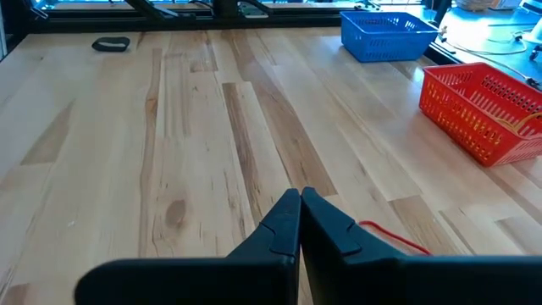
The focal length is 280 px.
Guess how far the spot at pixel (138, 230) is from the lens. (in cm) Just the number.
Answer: 22.8
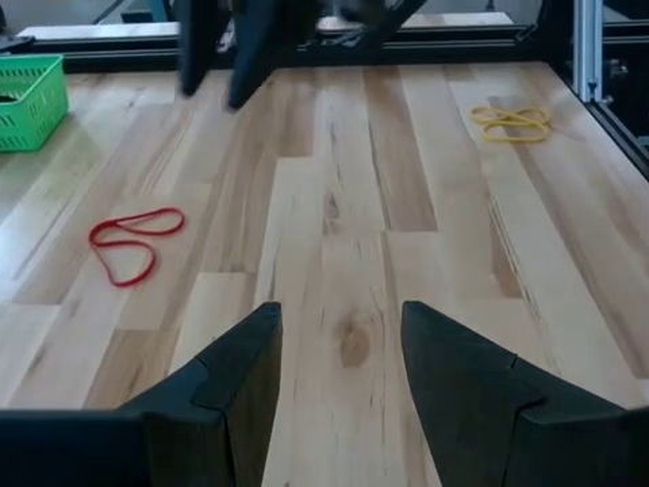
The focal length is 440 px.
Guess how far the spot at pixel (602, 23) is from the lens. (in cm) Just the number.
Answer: 47.8
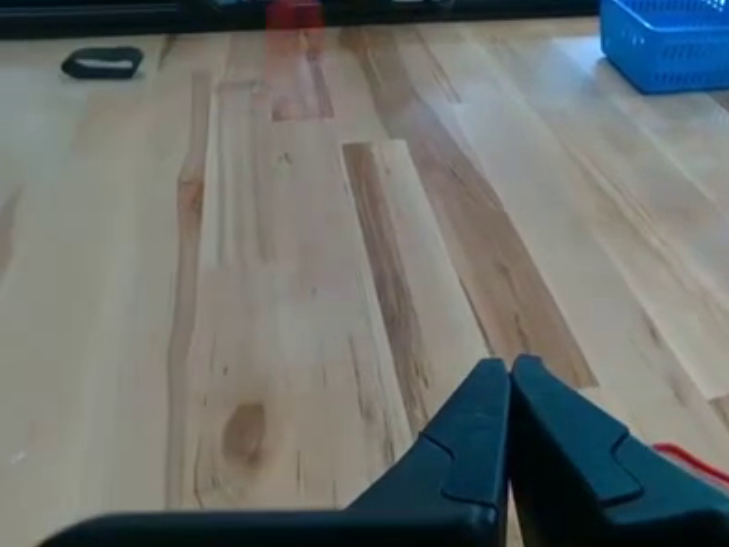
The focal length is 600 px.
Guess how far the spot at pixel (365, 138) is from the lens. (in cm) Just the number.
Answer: 42.8
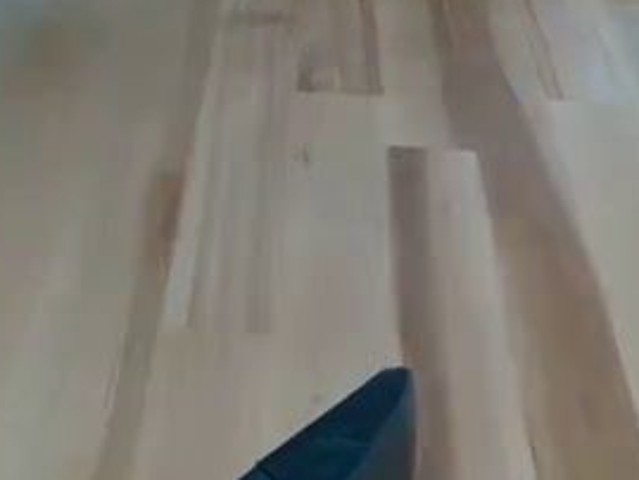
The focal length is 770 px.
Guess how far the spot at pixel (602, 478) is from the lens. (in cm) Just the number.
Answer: 25.3
